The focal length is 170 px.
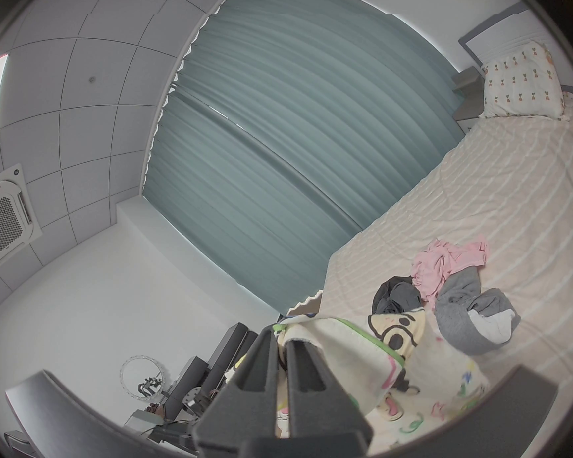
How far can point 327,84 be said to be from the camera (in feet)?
3.649

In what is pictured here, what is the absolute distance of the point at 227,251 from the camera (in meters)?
2.102

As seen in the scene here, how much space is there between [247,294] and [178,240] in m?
1.230

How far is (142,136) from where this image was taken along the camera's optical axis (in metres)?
1.537

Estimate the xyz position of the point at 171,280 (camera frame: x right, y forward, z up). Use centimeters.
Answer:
(-158.3, 199.4, -69.9)

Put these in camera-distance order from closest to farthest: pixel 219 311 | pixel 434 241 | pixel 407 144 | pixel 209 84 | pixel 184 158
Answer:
pixel 434 241 → pixel 407 144 → pixel 209 84 → pixel 184 158 → pixel 219 311

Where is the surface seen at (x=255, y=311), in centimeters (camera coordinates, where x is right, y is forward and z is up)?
(-41.4, 215.1, -111.5)

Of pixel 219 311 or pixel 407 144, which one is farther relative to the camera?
pixel 219 311

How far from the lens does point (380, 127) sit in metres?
1.151

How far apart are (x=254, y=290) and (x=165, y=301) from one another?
1.201 meters

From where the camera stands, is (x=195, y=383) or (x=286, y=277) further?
(x=286, y=277)

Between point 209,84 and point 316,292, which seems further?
point 316,292

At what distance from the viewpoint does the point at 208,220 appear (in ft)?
6.495

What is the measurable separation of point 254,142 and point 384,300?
5.002ft

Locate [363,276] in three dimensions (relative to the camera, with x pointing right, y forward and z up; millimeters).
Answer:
(434, 898, -260)

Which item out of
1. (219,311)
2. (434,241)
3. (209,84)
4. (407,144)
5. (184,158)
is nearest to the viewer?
(434,241)

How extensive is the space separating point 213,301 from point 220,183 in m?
1.420

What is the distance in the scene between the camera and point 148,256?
76.74 inches

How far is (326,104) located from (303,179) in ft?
2.138

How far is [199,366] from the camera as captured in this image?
51.05 inches

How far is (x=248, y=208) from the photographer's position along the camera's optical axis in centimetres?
177.7

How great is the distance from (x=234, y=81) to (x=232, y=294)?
240.3 centimetres

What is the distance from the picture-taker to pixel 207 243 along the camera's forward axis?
2138 millimetres
